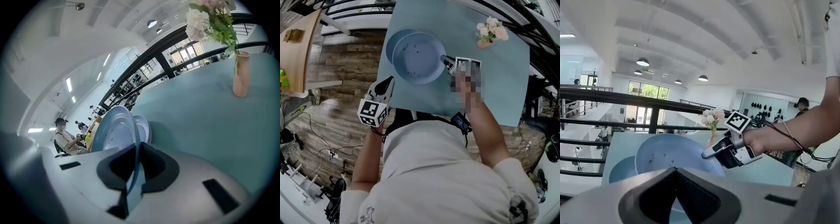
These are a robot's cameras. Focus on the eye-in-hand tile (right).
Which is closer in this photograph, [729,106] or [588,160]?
[588,160]

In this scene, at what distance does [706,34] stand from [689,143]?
4507mm

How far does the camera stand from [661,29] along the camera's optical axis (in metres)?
3.29

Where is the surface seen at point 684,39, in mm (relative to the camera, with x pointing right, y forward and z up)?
(-517, 4001, 3257)

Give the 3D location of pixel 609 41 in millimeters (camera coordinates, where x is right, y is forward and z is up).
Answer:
(-3339, 2502, 2983)

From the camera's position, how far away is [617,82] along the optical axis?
4.96 m

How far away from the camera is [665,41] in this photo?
3.95m

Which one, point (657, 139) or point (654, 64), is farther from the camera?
point (654, 64)

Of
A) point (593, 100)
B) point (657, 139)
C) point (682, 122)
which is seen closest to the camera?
point (657, 139)

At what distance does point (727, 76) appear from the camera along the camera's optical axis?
209.20 inches

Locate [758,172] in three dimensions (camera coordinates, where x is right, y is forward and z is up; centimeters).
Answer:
(37.5, 54.5, -35.5)

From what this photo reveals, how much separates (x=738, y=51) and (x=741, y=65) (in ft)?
2.60

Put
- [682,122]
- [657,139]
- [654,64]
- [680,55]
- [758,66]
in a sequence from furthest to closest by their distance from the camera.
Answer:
[682,122]
[654,64]
[680,55]
[758,66]
[657,139]

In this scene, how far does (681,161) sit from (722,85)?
5577 millimetres

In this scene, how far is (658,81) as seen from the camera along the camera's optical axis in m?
6.28

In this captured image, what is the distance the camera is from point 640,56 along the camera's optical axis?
16.295 ft

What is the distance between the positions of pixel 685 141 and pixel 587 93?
716 mm

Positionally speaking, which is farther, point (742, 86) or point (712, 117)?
point (742, 86)

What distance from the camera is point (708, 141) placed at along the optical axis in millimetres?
652

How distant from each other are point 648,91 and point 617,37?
3724 mm

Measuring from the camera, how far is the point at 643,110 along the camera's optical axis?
6100 mm

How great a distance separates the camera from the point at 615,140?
0.42 m

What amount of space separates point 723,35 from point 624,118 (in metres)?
7.24
